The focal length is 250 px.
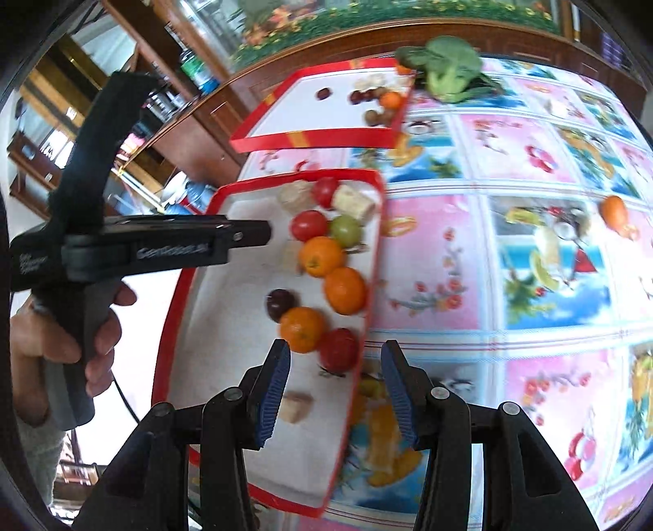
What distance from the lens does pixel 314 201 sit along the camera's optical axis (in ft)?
0.79

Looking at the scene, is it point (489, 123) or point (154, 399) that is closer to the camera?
point (154, 399)

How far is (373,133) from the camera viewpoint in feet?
0.81

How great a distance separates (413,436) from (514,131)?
0.34m

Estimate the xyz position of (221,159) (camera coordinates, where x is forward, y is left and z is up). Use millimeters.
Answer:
(1257, 662, 721)

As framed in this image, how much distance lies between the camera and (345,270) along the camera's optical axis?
0.608ft

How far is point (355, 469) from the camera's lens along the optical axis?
15.3 cm

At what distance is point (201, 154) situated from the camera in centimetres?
120.3

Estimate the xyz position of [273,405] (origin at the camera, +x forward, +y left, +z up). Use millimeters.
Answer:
(84, 22, -46)

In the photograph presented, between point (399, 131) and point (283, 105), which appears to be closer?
point (399, 131)

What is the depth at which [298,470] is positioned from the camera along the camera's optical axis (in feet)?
0.53

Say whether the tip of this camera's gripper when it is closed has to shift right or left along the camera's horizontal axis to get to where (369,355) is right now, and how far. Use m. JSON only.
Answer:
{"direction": "right", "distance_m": 0.027}

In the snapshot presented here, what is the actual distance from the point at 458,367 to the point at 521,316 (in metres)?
0.07

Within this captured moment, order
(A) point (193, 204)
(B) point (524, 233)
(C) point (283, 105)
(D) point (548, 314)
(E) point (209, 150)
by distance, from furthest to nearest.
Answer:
(A) point (193, 204)
(E) point (209, 150)
(C) point (283, 105)
(B) point (524, 233)
(D) point (548, 314)

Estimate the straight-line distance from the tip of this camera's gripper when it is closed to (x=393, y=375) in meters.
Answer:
0.04

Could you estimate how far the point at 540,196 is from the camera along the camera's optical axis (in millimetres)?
175

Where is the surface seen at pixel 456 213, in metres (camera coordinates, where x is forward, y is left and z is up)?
(0.204, -0.113, 0.062)

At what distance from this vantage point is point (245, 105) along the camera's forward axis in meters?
1.06

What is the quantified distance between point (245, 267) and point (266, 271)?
0.03 meters

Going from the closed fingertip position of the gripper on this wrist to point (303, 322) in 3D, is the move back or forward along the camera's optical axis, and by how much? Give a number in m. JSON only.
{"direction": "forward", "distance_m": 0.050}

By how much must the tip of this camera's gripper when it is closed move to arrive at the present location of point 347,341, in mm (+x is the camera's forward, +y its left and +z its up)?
(41, -9, -5)

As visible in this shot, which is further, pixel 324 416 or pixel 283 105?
pixel 283 105

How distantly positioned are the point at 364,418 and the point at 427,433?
0.12 meters

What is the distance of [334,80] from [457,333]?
48.3 cm

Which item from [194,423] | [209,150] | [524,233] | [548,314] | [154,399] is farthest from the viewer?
[209,150]

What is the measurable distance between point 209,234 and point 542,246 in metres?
0.25

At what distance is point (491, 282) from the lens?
0.17 meters
